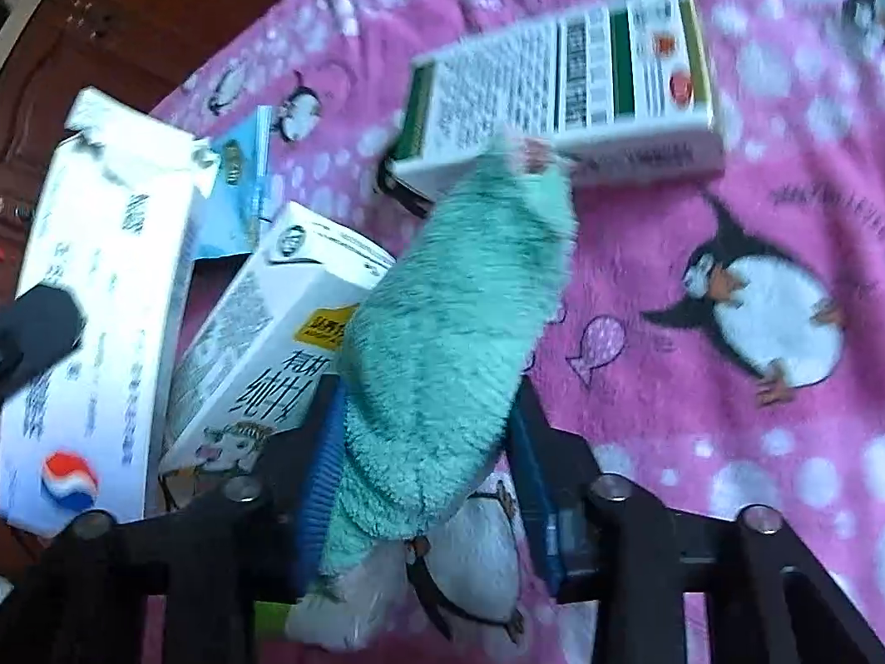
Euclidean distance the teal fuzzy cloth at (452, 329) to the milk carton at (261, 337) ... 3.0in
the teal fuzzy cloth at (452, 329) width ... 1.6in
